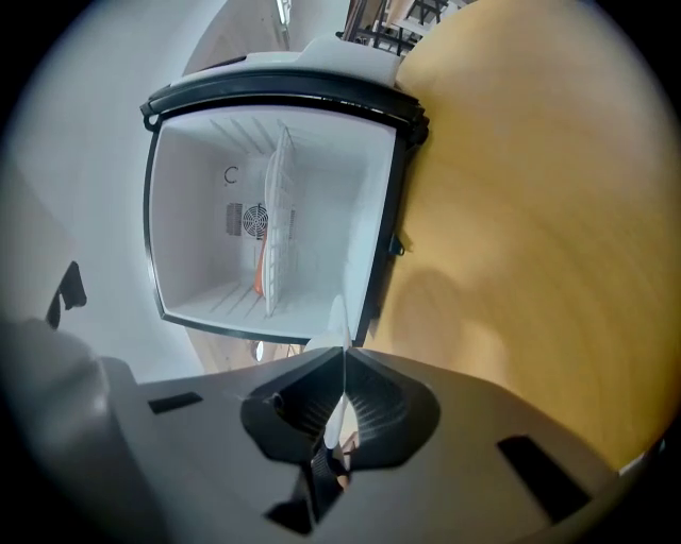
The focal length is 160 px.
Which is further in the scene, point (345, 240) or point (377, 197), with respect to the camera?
point (345, 240)

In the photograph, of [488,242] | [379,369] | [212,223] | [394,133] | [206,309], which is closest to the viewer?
[379,369]

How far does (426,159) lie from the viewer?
0.668 feet

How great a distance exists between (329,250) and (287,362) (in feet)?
1.270

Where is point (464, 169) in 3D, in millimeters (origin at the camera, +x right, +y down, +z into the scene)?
(137, -116, 141)

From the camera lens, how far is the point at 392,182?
23.0 centimetres

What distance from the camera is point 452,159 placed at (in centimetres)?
15.6

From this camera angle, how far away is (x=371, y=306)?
29.2cm

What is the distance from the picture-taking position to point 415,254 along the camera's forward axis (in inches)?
8.72

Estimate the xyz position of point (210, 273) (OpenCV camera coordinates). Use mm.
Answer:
(-368, 7, 367)

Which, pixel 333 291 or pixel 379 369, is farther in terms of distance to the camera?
pixel 333 291

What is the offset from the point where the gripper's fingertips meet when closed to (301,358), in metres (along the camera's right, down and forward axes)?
(-0.018, -0.002, -0.021)

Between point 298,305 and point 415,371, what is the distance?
337mm

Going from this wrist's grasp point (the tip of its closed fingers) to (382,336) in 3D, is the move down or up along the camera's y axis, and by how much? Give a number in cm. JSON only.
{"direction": "down", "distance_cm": 7.0}

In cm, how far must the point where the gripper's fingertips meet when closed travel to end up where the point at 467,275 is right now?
14.3

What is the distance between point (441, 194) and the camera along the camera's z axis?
0.586ft

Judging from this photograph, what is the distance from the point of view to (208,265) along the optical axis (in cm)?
35.7

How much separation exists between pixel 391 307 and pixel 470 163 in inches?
9.33

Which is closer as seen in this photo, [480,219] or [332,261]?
[480,219]

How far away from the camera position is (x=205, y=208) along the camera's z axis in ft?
1.018

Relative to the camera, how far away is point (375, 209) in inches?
9.99

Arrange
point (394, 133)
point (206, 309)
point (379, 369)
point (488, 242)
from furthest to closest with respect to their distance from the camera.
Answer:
1. point (206, 309)
2. point (394, 133)
3. point (488, 242)
4. point (379, 369)

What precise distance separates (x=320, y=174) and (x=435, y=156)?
0.292 meters

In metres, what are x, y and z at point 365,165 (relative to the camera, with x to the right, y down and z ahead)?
(0.044, -0.222, 0.301)

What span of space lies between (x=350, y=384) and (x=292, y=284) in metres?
0.398

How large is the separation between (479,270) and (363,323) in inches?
8.70

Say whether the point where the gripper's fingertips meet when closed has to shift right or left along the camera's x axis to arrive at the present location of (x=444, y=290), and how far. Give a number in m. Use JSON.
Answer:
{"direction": "right", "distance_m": 0.120}
